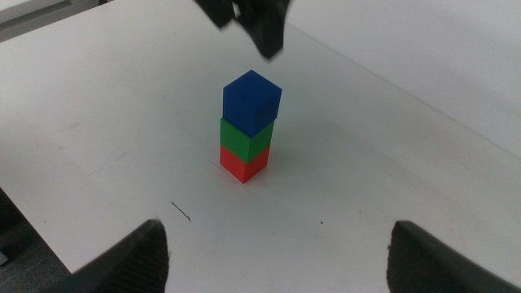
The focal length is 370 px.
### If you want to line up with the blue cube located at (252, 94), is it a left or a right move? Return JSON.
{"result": "left"}

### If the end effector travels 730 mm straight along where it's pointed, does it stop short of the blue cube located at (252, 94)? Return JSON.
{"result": false}

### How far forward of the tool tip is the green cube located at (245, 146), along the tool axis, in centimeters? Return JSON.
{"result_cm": 33.4}

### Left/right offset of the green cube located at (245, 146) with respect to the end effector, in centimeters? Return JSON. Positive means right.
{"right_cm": -2.7}

